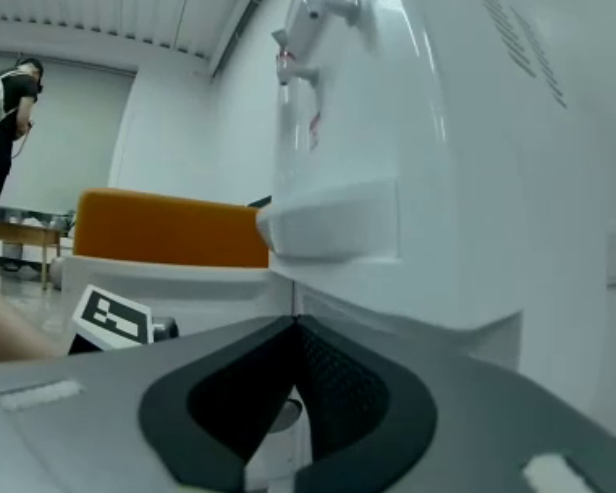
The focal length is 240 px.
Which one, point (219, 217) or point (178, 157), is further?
point (178, 157)

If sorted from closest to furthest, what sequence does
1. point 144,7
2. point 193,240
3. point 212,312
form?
point 212,312 → point 193,240 → point 144,7

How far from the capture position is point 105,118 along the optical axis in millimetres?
2190

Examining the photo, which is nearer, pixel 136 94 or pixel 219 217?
pixel 219 217

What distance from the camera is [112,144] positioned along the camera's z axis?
226.8 cm

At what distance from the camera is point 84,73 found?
1943mm

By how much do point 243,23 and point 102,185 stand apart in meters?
2.45

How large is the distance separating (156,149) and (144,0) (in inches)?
66.94

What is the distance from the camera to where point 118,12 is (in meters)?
1.52

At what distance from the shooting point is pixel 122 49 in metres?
1.97

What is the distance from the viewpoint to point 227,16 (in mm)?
1899

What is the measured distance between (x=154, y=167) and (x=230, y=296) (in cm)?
273.8

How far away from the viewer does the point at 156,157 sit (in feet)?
7.77

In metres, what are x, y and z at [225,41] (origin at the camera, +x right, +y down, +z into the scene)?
(-0.933, -2.261, 2.063)

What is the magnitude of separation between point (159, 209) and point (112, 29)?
11.141ft

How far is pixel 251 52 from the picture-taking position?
5.351ft

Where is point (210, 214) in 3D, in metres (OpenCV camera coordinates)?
(-0.251, -0.078, 0.605)

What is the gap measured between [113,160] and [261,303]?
2.91 metres

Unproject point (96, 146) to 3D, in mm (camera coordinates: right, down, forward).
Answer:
(-2521, -1079, 2177)

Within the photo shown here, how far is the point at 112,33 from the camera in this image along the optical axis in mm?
1787

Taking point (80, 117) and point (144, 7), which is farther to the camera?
point (80, 117)

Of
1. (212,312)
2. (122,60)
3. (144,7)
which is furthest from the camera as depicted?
(122,60)

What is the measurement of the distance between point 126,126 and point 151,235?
2.69 meters
